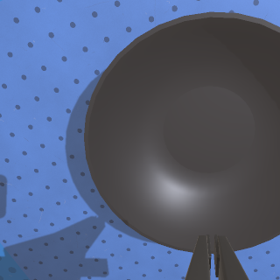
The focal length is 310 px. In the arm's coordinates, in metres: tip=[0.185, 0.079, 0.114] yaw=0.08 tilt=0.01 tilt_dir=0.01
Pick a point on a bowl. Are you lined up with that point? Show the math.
Bowl: pixel (213, 131)
Where the gripper would land: (201, 139)
Offset right in the picture ≈ 0.012 m
Offset up in the picture ≈ 0.008 m
Picture right, in the arm's axes = (cos(yaw), sin(yaw)) = (cos(0.08), sin(0.08)) = (0.997, 0.080)
Picture up, in the arm's axes = (-sin(yaw), cos(yaw)) = (-0.080, 0.997)
Move = offset right · picture right + offset up · picture up = 0.012 · (0.997, 0.080) + 0.008 · (-0.080, 0.997) = (0.011, 0.009) m
Goal = tip + move = (0.185, 0.079) + (0.011, 0.009) = (0.196, 0.088) m
Length of the move = √(0.011² + 0.009²) = 0.014 m
Lined up (within 0.02 m)? 0.014 < 0.02, so yes
